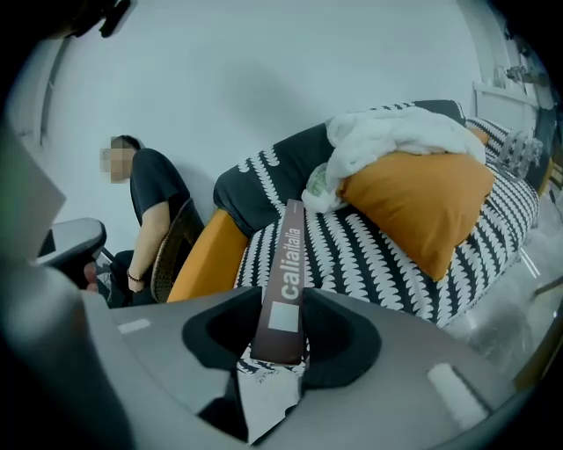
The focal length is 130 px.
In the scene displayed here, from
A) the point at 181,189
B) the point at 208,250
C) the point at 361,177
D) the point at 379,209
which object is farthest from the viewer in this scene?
the point at 181,189

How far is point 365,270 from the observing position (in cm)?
26.5

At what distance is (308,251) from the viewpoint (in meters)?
0.378

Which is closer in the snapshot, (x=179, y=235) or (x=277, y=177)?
(x=179, y=235)

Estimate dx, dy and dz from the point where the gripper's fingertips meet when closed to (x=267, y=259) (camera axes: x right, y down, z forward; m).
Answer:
(-0.042, 0.066, 0.319)

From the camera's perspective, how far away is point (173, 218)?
1.251 feet

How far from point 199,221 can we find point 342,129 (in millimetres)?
708

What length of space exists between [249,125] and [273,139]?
11.2cm

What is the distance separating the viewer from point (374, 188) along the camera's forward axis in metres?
0.282

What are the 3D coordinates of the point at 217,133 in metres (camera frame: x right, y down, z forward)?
(-0.272, -0.378, 0.462)

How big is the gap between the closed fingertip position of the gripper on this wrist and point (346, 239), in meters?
0.299

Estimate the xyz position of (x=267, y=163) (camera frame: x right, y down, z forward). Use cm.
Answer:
(-5.9, -23.8, 49.6)

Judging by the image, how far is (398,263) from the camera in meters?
0.235

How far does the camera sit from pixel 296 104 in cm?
40.7

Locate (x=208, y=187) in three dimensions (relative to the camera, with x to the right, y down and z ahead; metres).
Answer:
(-0.376, -0.182, 0.615)

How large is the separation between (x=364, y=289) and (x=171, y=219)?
1.912ft

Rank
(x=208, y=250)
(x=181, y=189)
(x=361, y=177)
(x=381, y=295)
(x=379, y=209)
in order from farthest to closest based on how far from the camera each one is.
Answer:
(x=181, y=189) > (x=208, y=250) > (x=361, y=177) > (x=379, y=209) > (x=381, y=295)

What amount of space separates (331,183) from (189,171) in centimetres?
64.6

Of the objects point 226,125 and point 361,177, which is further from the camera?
point 226,125

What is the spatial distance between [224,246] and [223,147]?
0.418 m

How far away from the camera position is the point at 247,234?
2.000 feet

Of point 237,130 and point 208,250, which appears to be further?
point 237,130

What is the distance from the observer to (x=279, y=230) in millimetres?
525

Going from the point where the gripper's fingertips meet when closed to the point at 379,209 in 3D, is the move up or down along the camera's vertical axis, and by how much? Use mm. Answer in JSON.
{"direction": "up", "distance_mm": 85}

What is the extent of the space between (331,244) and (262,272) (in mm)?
221

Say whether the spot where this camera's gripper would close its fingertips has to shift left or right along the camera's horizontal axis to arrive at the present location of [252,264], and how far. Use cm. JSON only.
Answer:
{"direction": "left", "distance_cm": 10.0}

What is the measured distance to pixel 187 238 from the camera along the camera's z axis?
0.432m
